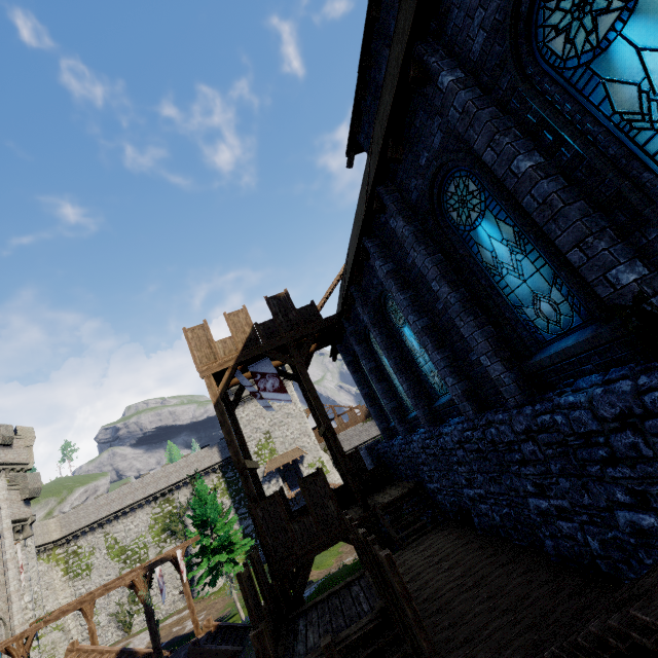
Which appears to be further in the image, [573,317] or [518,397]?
[518,397]

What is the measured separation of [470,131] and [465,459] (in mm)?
7799

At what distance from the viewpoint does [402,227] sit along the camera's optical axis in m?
7.83

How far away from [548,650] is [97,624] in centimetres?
5558

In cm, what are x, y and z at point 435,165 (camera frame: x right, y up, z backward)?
(210, 324, -650)

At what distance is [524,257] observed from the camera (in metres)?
5.65

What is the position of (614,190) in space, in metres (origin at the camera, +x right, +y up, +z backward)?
(3.50, 1.70, -4.04)

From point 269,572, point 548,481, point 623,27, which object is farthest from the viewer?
point 269,572

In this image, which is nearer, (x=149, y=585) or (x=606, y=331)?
(x=606, y=331)

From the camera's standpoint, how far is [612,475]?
478 cm

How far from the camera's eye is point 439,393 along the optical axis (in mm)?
10445

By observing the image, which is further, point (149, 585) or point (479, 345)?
point (149, 585)

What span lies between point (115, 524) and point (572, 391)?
54869 mm

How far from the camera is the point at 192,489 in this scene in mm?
44750

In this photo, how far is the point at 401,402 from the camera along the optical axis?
13.7 meters

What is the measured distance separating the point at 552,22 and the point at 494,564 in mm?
9626

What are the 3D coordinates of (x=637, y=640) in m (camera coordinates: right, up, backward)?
(2.19, -2.20, -2.33)

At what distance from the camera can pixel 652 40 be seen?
3318 mm

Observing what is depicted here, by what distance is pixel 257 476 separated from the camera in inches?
608

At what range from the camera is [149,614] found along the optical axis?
17.9 m

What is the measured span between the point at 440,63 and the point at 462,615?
9.75m

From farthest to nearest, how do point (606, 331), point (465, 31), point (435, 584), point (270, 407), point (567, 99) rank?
point (270, 407)
point (435, 584)
point (465, 31)
point (606, 331)
point (567, 99)

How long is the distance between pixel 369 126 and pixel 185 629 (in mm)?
44025
